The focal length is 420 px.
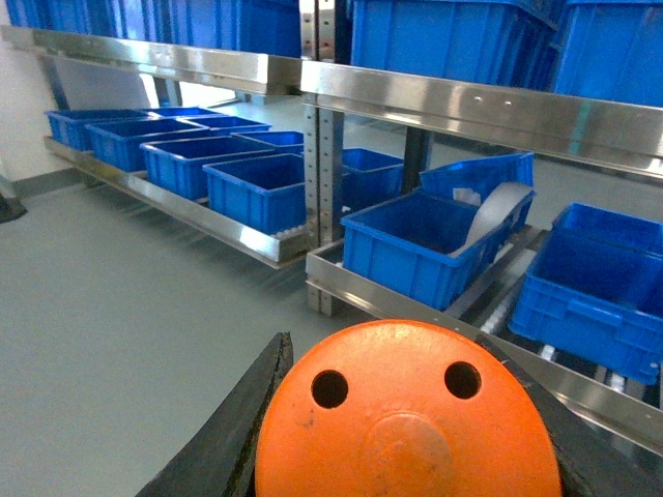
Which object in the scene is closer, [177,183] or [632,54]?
[632,54]

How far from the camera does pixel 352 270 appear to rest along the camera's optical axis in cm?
120.4

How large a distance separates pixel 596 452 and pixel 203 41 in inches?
54.98

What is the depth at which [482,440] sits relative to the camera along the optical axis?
0.207 feet

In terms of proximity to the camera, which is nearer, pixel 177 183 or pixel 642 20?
pixel 642 20

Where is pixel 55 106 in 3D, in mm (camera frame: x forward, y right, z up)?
(2416, -1632, 891)

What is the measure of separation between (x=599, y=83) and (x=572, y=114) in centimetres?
6.0

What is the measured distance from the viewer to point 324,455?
0.063 m

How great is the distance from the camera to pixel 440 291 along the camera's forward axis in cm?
104.2

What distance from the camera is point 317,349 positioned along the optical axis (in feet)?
0.232

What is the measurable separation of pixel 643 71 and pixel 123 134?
2.227 metres

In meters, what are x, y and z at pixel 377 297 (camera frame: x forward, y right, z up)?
(1.156, 0.116, -0.110)

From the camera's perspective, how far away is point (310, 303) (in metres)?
1.570

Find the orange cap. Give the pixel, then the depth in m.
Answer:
(404, 415), 0.064 m

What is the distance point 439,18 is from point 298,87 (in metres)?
0.472

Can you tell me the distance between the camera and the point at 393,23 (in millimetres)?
860

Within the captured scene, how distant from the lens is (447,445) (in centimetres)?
6.3

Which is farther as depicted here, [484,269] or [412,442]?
[484,269]
